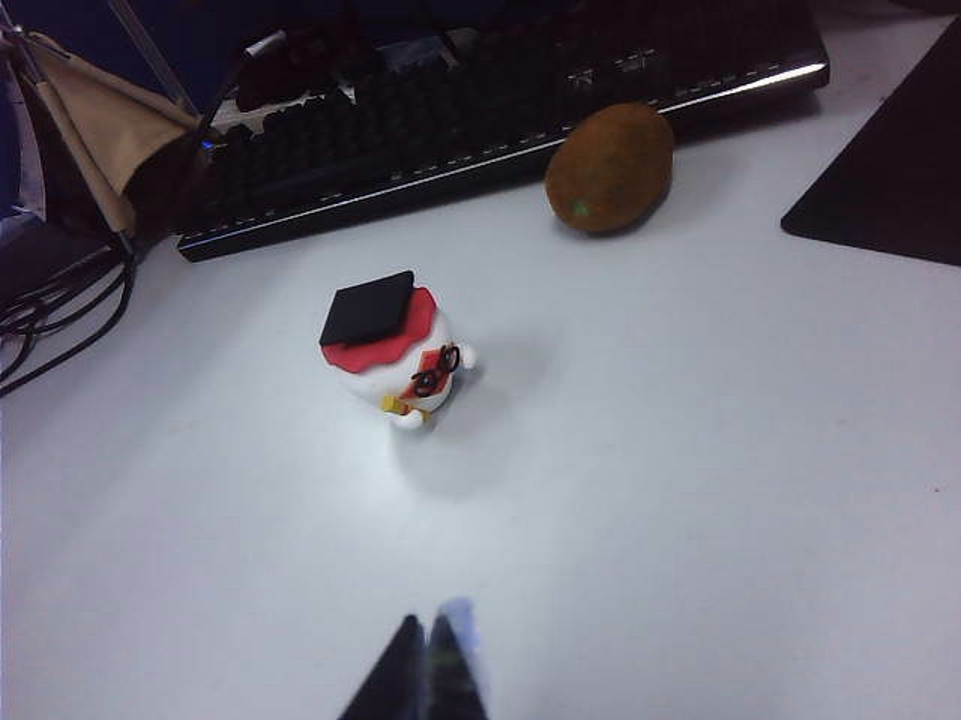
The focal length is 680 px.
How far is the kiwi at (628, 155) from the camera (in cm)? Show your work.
Physical span ≈ 7.1 cm
Edges: (562, 222), (666, 118)
Span in the image = √((666 − 562)² + (222 − 118)²) = 147 px
Distance = focal length × physical span ÷ span in the image = 680 × 7.1 ÷ 147 = 32.8 cm
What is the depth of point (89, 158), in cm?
48.7
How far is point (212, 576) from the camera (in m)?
0.280
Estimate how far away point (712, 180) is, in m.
0.356
